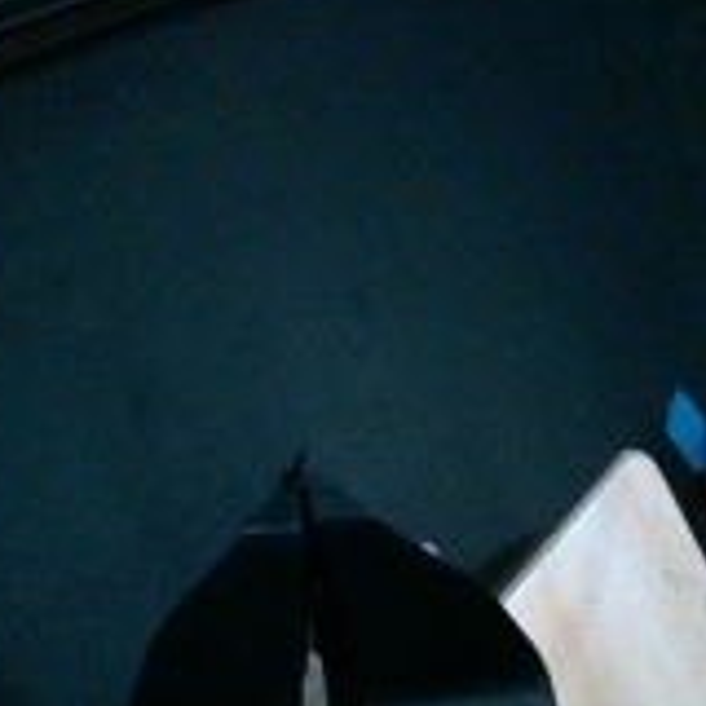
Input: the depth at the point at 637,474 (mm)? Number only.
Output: 165
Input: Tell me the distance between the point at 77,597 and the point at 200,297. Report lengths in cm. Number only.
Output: 8.8
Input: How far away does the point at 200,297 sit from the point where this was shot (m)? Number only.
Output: 0.246
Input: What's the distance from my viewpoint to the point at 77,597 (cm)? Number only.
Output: 20.3
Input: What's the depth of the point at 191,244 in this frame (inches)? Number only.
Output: 9.8
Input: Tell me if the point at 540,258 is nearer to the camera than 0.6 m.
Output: yes
